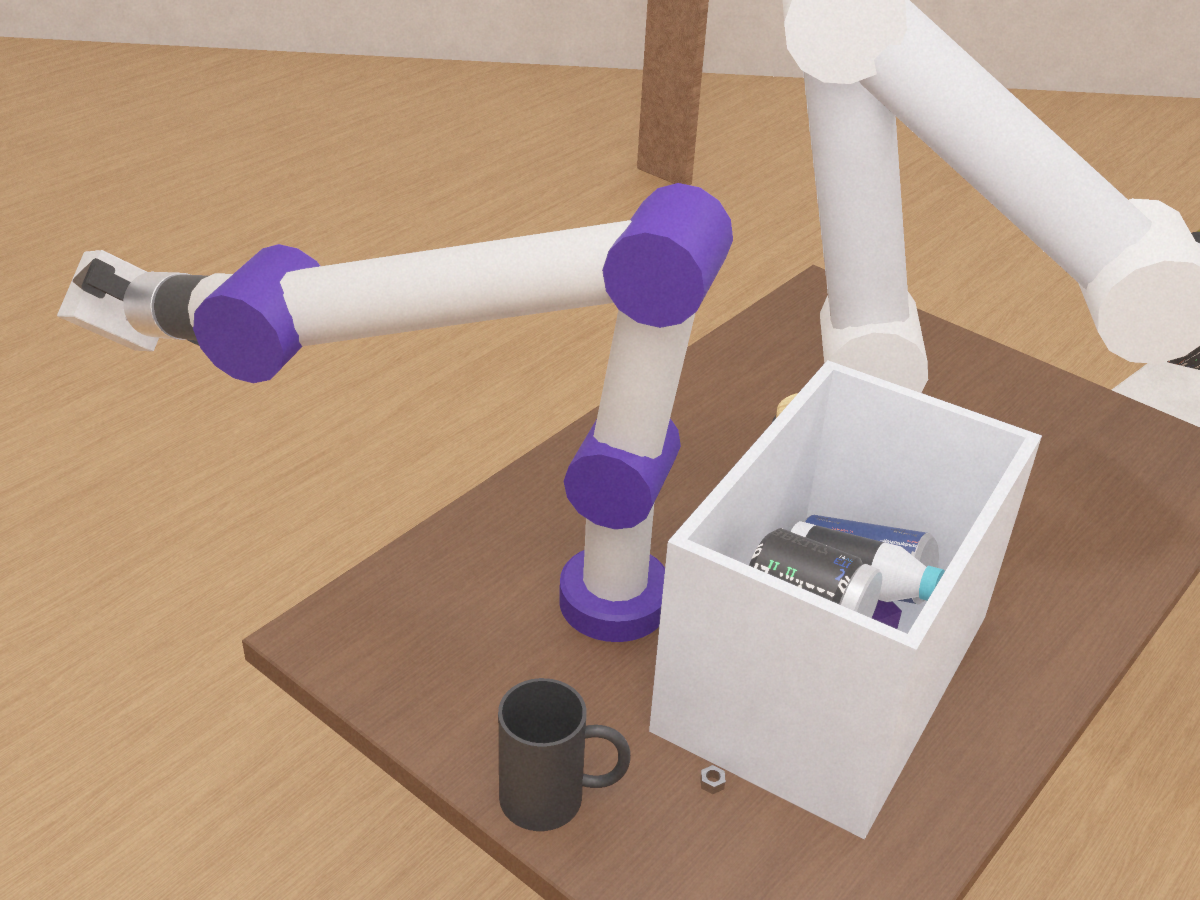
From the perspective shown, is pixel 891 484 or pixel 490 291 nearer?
pixel 490 291

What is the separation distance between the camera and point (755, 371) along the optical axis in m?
1.573

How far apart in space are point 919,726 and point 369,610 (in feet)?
1.671

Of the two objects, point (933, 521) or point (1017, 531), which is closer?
point (933, 521)

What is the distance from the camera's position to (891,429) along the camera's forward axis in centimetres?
119.0

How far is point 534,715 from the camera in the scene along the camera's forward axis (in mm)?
1057

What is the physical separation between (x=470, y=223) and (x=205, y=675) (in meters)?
1.584

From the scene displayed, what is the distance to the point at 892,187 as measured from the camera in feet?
4.124

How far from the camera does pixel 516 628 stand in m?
1.221

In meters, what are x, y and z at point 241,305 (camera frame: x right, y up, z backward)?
(-0.274, 0.110, -1.001)

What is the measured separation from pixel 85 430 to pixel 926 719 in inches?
78.58

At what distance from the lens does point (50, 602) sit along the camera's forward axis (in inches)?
88.05

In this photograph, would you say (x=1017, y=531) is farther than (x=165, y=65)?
No

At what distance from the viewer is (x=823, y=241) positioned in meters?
1.312

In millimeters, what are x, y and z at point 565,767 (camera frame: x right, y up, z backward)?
(-27, -244, -1006)

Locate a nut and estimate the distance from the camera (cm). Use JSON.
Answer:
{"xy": [712, 774], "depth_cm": 109.2}

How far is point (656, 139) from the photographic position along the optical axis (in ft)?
11.624

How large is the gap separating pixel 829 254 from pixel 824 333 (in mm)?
113
